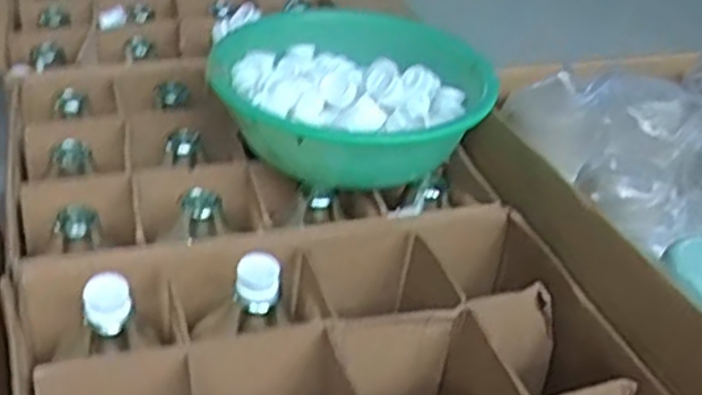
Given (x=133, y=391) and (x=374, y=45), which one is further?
(x=374, y=45)

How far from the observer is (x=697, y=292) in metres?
0.833

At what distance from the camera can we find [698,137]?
3.897 ft

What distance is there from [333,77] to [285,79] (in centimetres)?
6.5

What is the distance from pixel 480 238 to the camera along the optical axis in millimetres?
1037

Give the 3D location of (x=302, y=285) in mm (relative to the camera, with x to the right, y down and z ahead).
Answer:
(-54, 97, 926)

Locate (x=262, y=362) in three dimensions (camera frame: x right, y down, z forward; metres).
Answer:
(-0.088, 0.164, 0.826)

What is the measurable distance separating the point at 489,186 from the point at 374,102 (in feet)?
0.603

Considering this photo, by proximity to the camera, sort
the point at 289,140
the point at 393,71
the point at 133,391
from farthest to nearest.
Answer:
the point at 393,71, the point at 289,140, the point at 133,391

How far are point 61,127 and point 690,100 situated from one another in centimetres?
87.3

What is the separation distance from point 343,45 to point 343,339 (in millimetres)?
503

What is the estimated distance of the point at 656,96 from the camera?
1183mm

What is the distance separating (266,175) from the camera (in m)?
1.044

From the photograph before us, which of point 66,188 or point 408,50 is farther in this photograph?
point 408,50

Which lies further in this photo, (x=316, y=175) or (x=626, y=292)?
(x=316, y=175)

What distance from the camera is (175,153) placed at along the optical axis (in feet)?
3.604

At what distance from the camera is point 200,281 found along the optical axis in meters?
0.930

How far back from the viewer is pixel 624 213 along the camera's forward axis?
996 millimetres

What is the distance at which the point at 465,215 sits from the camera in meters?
1.033

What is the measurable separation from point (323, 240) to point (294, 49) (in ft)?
1.067

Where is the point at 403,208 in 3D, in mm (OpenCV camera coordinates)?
(65, 14, 1036)

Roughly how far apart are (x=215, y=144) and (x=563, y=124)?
0.486 m

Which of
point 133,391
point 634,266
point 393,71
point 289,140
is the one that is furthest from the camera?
point 393,71
